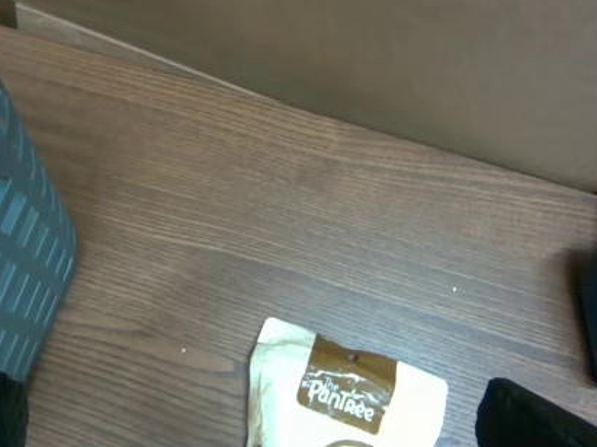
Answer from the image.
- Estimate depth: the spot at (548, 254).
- Approximately 453mm.
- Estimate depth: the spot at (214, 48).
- Approximately 467mm.
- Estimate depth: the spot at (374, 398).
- Approximately 367mm.
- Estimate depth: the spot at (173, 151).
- Approximately 449mm.
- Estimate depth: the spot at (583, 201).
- Approximately 478mm.
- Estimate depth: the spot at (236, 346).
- Approximately 388mm.
